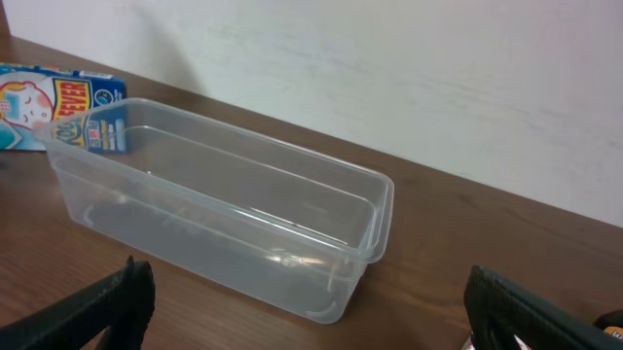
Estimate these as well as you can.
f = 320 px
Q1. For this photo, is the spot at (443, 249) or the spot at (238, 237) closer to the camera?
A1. the spot at (238, 237)

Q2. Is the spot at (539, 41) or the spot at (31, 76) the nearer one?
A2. the spot at (31, 76)

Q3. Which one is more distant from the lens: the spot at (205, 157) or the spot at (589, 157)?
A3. the spot at (589, 157)

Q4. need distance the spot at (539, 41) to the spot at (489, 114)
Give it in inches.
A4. 4.7 inches

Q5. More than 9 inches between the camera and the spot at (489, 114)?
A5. yes

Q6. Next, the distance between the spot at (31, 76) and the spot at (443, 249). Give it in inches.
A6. 21.6 inches

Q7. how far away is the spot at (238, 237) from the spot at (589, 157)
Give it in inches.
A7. 22.2 inches

